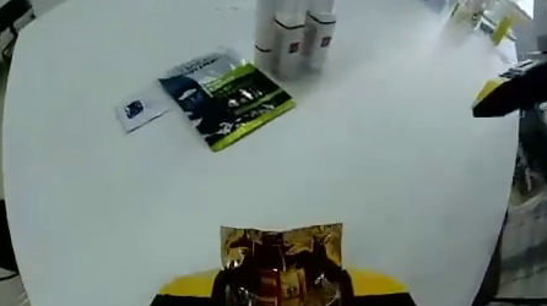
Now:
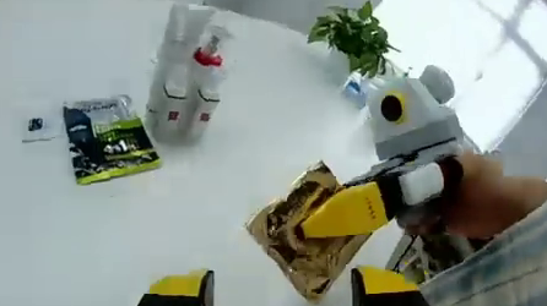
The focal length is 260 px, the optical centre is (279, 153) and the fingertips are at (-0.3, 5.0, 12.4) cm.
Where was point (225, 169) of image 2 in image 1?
[359, 91]
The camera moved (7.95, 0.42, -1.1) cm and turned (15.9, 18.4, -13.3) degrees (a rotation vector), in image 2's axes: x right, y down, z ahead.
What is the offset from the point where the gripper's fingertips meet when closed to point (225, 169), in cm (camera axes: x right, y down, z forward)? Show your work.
Match in image 1: (359, 91)
Lens distortion: too large to triangulate
Estimated depth ≈ 37.5 cm
Right of the camera ≈ -8.0 cm
Down from the camera ≈ 2.3 cm
From the fingertips = (right, down, depth) − fingertips = (-8.0, 2.3, 37.5) − (-0.3, 5.0, 12.4) = (-7.7, -2.7, 25.1) cm
If I closed now, would that point be between the fingertips? no
